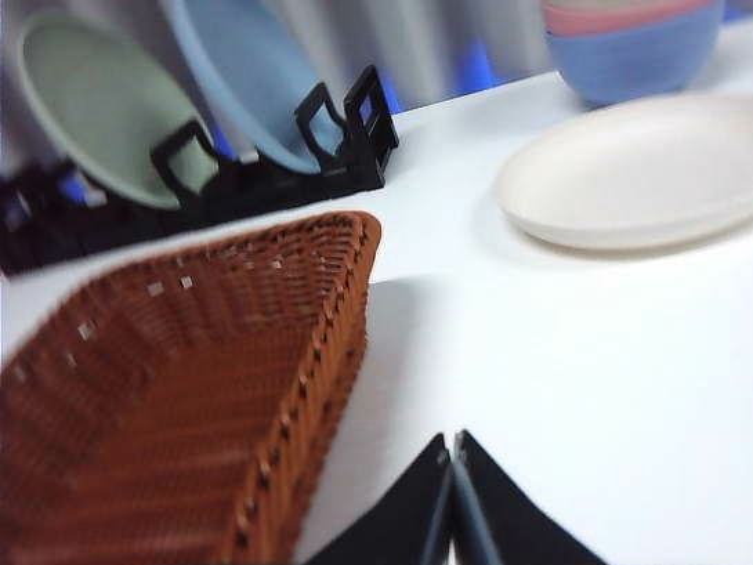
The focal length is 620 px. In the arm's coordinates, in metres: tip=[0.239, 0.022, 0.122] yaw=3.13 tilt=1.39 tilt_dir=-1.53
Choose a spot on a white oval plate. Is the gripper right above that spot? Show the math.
White oval plate: at (662, 169)
Where the gripper would land: below the image
Offset right in the image ≈ 0.127 m
Offset up in the image ≈ 0.341 m
Image right, in the arm's axes = (cos(yaw), sin(yaw)) = (cos(3.13), sin(3.13)) = (-1.000, 0.012)
Image up, in the arm's axes = (-sin(yaw), cos(yaw)) = (-0.012, -1.000)
Move = offset right × image right + offset up × image up = 0.127 × (-1.000, 0.012) + 0.341 × (-0.012, -1.000) = (-0.131, -0.339) m
New position = tip + move = (0.239, 0.022) + (-0.131, -0.339) = (0.108, -0.317) m
Length of the move = √((-0.131)² + (-0.339)²) = 0.363 m
Lined up (within 0.02 m)? 0.363 ≥ 0.02, so no
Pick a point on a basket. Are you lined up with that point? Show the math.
Basket: at (167, 401)
Where the gripper would land: below the image
Offset right in the image ≈ -0.198 m
Offset up in the image ≈ 0.197 m
Image right, in the arm's axes = (cos(yaw), sin(yaw)) = (cos(3.13), sin(3.13)) = (-1.000, 0.012)
Image up, in the arm's axes = (-sin(yaw), cos(yaw)) = (-0.012, -1.000)
Move = offset right × image right + offset up × image up = -0.198 × (-1.000, 0.012) + 0.197 × (-0.012, -1.000) = (0.196, -0.199) m
New position = tip + move = (0.239, 0.022) + (0.196, -0.199) = (0.435, -0.177) m
Length of the move = √(0.196² + (-0.199)²) = 0.279 m
Lined up (within 0.02 m)? 0.279 ≥ 0.02, so no
